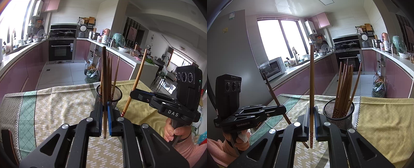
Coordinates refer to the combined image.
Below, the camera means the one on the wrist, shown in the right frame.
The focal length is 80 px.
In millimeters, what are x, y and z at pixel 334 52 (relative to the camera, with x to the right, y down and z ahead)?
(696, -1114, 2105)

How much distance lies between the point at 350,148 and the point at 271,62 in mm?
1093

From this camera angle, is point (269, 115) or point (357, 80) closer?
point (269, 115)

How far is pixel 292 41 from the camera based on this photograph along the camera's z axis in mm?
1826

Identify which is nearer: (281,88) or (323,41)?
(281,88)

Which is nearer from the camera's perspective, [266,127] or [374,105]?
[374,105]

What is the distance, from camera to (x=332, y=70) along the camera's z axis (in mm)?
2135

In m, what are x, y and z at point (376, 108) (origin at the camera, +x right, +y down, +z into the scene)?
(0.264, 0.075, 0.233)

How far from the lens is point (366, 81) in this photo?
5.323 ft

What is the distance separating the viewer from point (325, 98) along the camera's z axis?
15.88 inches

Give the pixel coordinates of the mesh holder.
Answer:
(343,123)

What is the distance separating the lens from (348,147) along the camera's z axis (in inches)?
2.03

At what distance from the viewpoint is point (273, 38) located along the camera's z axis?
1.335 metres

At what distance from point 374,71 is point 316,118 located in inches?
99.37

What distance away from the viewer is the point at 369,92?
4.205 feet

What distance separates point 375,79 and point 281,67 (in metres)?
1.703

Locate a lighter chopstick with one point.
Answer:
(312, 82)

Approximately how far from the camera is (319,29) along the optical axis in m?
2.219

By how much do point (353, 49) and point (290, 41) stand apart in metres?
1.719
